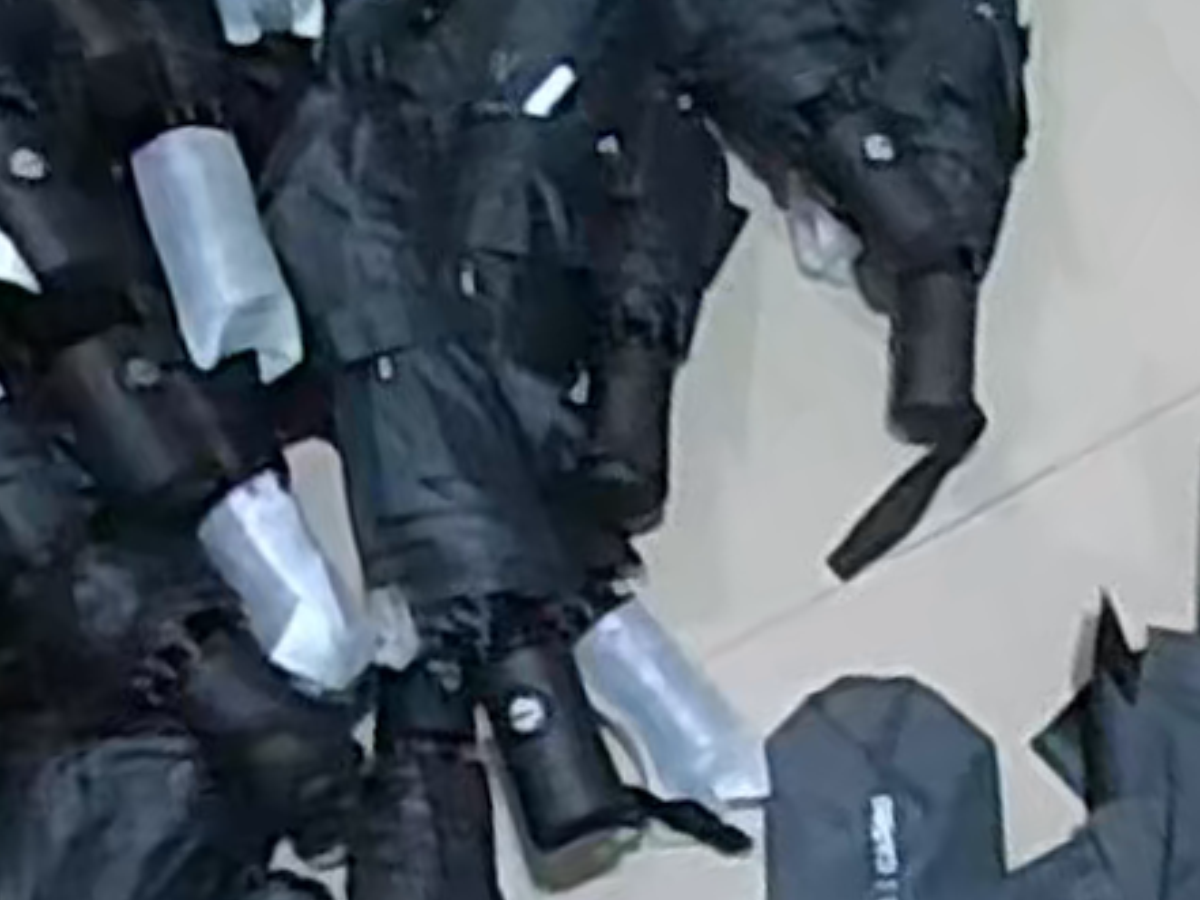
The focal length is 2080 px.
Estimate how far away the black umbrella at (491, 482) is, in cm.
69.6
